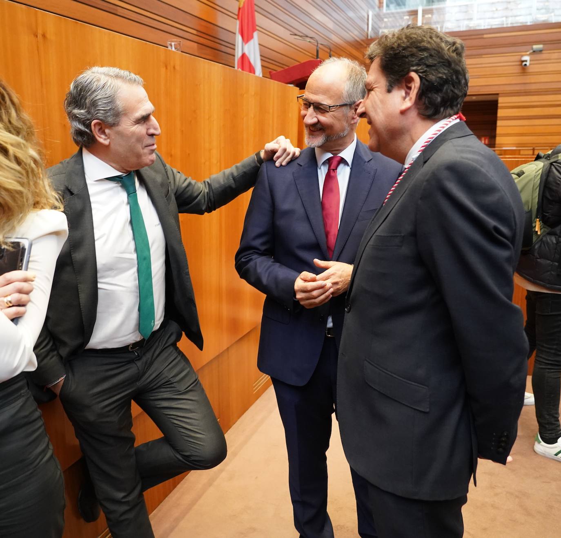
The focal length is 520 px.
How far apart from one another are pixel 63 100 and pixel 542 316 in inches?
102

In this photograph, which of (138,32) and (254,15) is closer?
(138,32)

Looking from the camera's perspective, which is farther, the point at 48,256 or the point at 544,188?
the point at 544,188

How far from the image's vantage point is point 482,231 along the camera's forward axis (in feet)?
3.53

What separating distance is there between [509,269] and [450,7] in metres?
8.50

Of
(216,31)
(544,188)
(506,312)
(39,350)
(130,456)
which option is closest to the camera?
(506,312)

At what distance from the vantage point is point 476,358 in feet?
3.74

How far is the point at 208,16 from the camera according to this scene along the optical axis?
3795 mm

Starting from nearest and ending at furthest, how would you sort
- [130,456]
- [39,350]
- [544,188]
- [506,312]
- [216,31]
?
[506,312] → [39,350] → [130,456] → [544,188] → [216,31]

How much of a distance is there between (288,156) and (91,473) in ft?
4.43

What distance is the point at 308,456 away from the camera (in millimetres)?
1987

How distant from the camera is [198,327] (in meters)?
2.01

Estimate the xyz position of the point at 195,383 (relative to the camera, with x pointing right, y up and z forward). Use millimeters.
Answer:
(-323, -438, 1988)

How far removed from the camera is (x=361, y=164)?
188cm

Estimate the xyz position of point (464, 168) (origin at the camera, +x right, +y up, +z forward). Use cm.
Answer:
(38, 21, 109)

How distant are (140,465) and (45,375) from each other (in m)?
0.57

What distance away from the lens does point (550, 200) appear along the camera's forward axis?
2709 millimetres

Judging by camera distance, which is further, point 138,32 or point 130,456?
point 138,32

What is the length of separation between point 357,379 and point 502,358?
37cm

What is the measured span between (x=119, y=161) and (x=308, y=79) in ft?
2.36

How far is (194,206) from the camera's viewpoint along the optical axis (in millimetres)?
2102

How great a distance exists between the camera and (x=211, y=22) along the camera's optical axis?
12.6 ft

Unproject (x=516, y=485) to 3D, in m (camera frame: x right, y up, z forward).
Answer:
(1.22, -1.12, 2.71)
